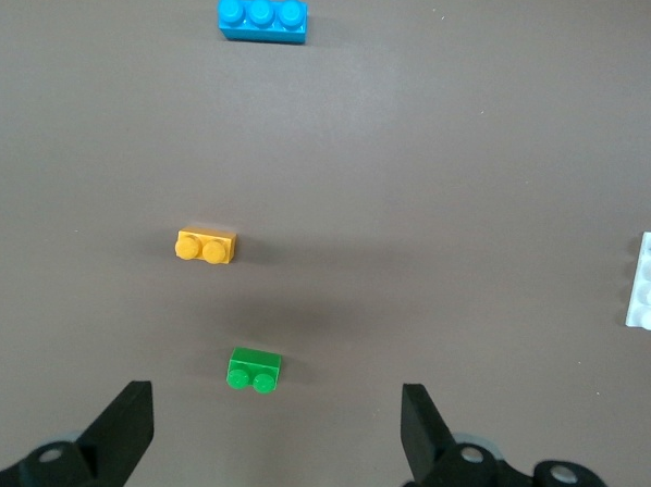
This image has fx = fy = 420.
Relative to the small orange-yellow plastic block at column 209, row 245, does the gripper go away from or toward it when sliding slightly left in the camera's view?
Toward.

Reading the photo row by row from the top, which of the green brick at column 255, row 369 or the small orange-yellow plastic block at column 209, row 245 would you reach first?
The small orange-yellow plastic block.

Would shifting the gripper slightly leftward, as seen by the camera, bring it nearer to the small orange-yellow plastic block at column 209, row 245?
Yes.

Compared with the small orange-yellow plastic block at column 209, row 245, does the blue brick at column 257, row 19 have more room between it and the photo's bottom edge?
Yes.

